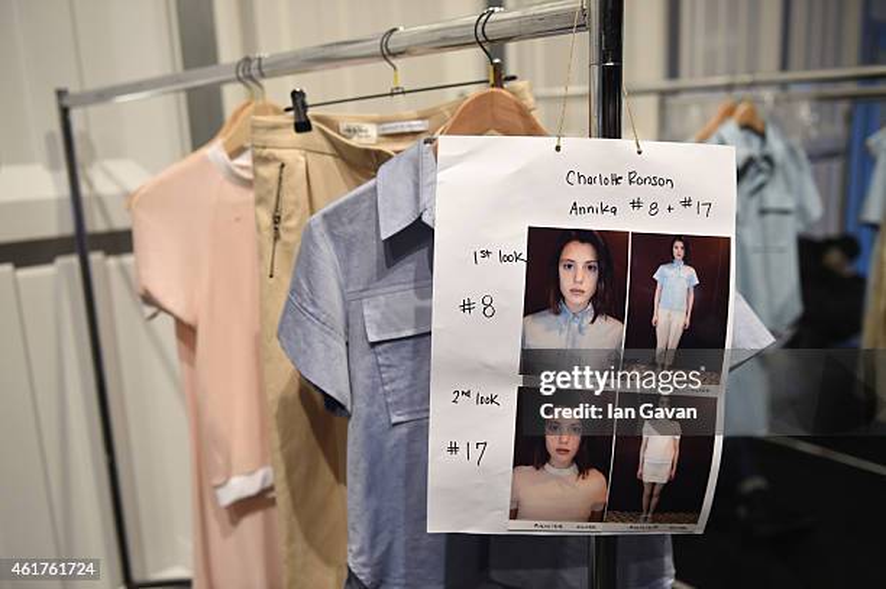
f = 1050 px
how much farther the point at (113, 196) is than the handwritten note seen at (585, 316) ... 72.9 cm
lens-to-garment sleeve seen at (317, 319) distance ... 88.0 cm
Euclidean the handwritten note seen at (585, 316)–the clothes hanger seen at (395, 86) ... 38.7 cm
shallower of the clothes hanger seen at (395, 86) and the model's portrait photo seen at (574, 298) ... the model's portrait photo
